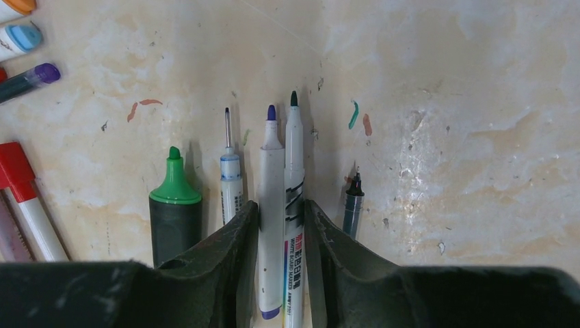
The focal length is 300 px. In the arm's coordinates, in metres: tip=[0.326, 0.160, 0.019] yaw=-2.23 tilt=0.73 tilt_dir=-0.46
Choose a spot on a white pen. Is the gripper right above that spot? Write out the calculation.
White pen: at (271, 189)
Where the gripper would land: (282, 206)
Error right in the image ≈ -0.005 m
Error up in the image ≈ 0.009 m
Image right, in the arm's axes = (cos(yaw), sin(yaw)) = (cos(-2.23), sin(-2.23)) = (-0.612, -0.790)
Image up, in the arm's axes = (-sin(yaw), cos(yaw)) = (0.790, -0.612)
Move = error right × image right + error up × image up = -0.005 × (-0.612, -0.790) + 0.009 × (0.790, -0.612) = (0.010, -0.002) m
New position = tip + move = (0.326, 0.160) + (0.010, -0.002) = (0.336, 0.158) m
Distance to move = √(0.010² + (-0.002)²) = 0.010 m
Lined up (within 0.02 m)? 0.010 < 0.02, so yes
